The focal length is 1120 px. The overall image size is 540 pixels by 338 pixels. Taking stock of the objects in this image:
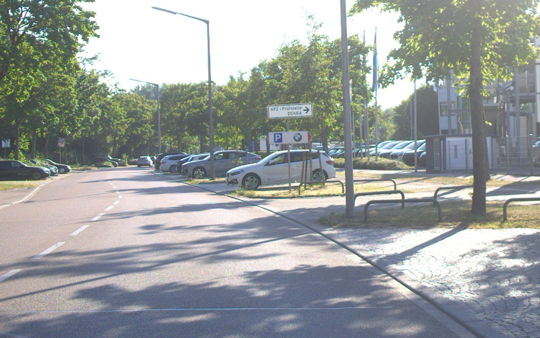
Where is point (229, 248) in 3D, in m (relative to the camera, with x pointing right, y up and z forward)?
(-0.62, -1.23, 17.47)

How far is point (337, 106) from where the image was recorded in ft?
129

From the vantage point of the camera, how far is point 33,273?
14116 mm

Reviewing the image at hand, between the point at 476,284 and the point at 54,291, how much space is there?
459 centimetres

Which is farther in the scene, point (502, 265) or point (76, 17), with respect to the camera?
point (76, 17)

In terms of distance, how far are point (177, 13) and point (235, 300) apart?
46.0 metres

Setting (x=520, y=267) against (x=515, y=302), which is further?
(x=520, y=267)

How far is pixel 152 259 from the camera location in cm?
1575

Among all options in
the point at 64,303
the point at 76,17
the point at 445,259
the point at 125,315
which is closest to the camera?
the point at 125,315

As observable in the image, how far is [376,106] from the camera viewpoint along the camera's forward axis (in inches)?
2718

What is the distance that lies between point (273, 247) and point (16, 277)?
508cm

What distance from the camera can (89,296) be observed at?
11792 mm

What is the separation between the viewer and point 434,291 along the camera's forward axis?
39.2 feet

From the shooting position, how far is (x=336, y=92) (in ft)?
129

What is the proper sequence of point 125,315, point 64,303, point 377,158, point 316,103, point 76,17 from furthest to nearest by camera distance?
point 377,158 > point 76,17 > point 316,103 > point 64,303 > point 125,315

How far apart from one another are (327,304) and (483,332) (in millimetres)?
2227

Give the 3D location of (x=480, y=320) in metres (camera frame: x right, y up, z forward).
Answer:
(1.83, -1.31, 9.83)

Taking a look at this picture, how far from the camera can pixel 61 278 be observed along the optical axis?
13.4m

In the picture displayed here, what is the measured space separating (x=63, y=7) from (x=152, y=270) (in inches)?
1735

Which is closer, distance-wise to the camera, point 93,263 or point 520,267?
point 520,267

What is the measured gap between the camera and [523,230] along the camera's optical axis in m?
18.9

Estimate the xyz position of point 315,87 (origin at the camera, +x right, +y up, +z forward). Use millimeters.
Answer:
(1559, 2760, 38536)

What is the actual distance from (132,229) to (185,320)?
12.2 m
